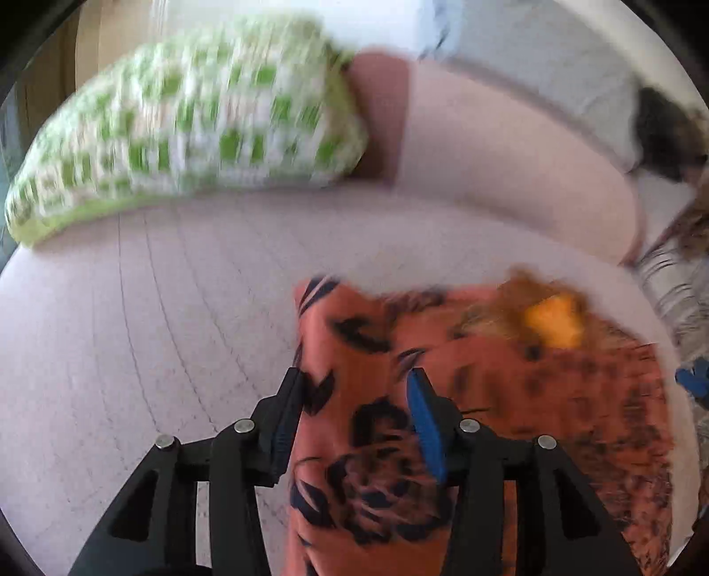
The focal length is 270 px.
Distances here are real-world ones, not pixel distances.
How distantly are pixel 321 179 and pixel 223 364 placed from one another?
0.758ft

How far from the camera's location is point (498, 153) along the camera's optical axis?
339mm

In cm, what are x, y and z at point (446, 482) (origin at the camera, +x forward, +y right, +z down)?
(6.2, 2.6, 5.1)

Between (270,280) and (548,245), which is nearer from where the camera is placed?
(270,280)

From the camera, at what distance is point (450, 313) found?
187 millimetres

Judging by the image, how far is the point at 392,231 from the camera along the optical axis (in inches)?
10.85

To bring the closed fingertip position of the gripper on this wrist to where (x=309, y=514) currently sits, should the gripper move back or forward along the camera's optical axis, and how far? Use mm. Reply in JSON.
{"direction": "back", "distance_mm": 44}

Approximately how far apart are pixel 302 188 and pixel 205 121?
0.467 feet

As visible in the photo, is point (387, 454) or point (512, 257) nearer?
point (387, 454)

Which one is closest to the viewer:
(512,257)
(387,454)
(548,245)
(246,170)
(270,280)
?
(387,454)

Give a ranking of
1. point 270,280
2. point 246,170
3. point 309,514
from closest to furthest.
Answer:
point 309,514
point 270,280
point 246,170

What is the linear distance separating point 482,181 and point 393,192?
158 mm

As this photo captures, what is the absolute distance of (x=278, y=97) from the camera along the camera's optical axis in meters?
0.200

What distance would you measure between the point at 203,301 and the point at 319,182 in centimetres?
19.9

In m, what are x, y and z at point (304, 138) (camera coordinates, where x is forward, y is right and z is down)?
(0.230, -0.050, -0.163)

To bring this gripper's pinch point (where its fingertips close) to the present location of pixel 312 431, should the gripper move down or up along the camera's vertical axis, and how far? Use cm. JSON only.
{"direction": "down", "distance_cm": 2.2}

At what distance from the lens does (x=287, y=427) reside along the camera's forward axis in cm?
8.4

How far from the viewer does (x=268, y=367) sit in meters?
0.157

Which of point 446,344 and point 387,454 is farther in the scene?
point 446,344

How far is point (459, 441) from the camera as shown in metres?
0.070

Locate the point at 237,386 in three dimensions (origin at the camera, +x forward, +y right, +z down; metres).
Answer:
(0.145, -0.069, 0.050)

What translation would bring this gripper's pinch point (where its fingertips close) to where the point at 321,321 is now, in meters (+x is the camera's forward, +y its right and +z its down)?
(0.008, -0.017, -0.025)

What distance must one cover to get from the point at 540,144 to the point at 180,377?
570 millimetres

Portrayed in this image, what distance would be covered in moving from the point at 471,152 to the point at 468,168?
28mm

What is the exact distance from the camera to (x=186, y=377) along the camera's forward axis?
0.460ft

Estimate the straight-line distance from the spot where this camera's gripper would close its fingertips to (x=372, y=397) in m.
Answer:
0.016

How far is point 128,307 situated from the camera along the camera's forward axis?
0.159 meters
